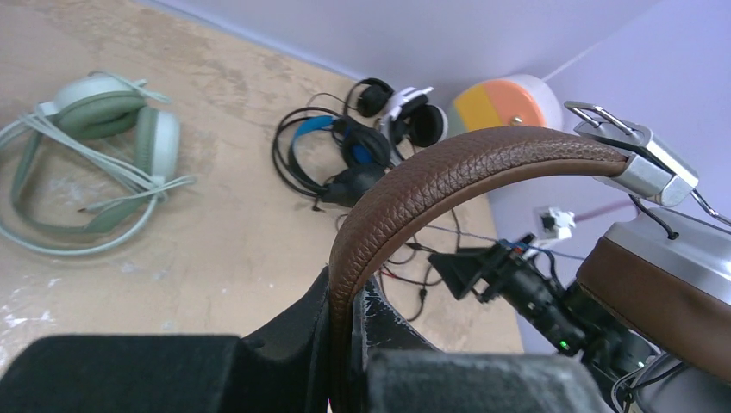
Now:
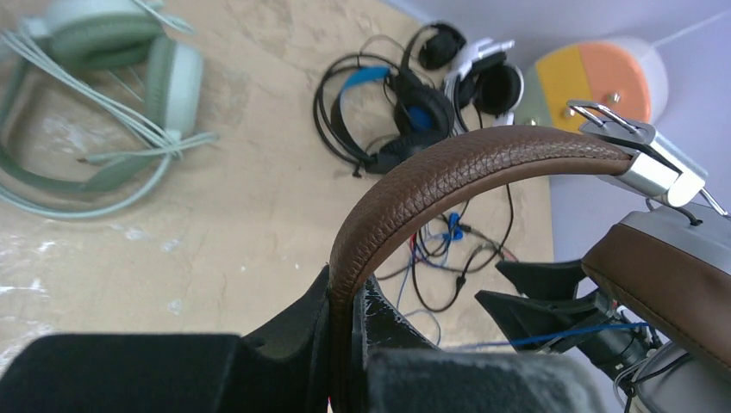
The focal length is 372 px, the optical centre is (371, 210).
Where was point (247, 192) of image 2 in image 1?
[222, 226]
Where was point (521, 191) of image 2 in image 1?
[465, 208]
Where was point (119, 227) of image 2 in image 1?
[114, 263]
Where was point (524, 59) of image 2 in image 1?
[443, 100]
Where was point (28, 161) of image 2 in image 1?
[37, 213]
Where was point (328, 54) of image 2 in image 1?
[280, 111]
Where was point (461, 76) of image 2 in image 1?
[393, 117]
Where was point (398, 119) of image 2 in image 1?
[345, 155]
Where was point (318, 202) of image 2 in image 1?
[284, 230]
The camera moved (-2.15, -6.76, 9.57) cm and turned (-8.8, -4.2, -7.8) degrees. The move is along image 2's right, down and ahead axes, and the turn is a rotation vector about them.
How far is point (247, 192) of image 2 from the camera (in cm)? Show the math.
In image 1: (222, 226)
Lens distortion: small
Without the rotation = (222, 226) rotated by (8.8, 4.2, 7.8) degrees = (255, 151)
Disparity in y = 151 − 192 = -41 px
Pixels from centre = 151 − 210 = -59 px
Depth = (focal length × move down − pixels from centre × move ahead) ÷ disparity = (372 × (-6.76) − (-59) × 9.57) ÷ (-41) = (-2514.72 − (-564.63)) ÷ (-41) = -1950.09 ÷ (-41) = 47.6 cm
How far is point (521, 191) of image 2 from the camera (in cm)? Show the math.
In image 1: (465, 208)
Lens distortion: small
Without the rotation = (465, 208) rotated by (8.8, 4.2, 7.8) degrees = (499, 165)
Disparity in y = 165 − 191 = -26 px
Pixels from centre = 165 − 210 = -45 px
Depth = (focal length × move down − pixels from centre × move ahead) ÷ disparity = (372 × (-6.76) − (-45) × 9.57) ÷ (-26) = (-2514.72 − (-430.65)) ÷ (-26) = -2084.07 ÷ (-26) = 80.2 cm
